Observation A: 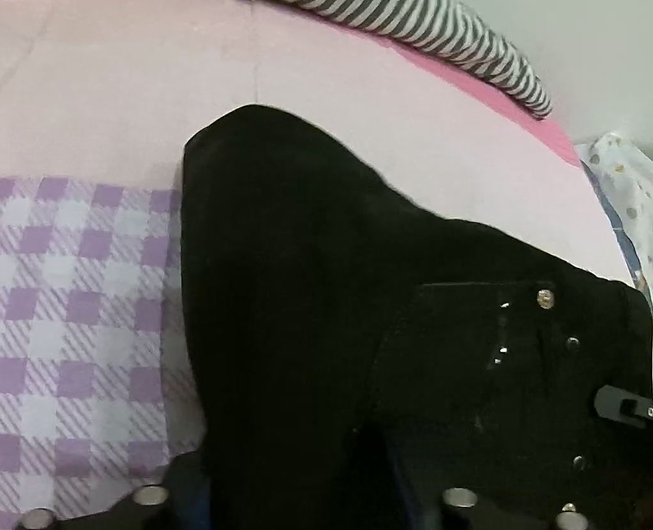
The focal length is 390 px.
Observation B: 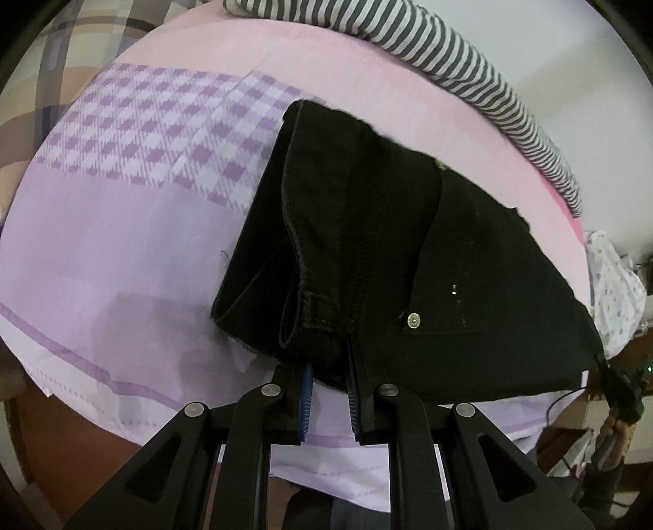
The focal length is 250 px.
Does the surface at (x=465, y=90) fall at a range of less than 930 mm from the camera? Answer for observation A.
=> Yes.
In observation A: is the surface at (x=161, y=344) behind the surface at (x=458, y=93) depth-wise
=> No.
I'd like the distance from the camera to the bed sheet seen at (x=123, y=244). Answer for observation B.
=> It's 125 mm away.
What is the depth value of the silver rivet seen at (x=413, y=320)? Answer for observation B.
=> Approximately 153 mm.
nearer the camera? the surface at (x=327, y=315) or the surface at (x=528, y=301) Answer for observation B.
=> Going with the surface at (x=327, y=315).
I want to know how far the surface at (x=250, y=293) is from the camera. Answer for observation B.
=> The surface at (x=250, y=293) sits about 133 mm away.
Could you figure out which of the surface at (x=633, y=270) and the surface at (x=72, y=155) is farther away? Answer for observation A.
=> The surface at (x=633, y=270) is further away.
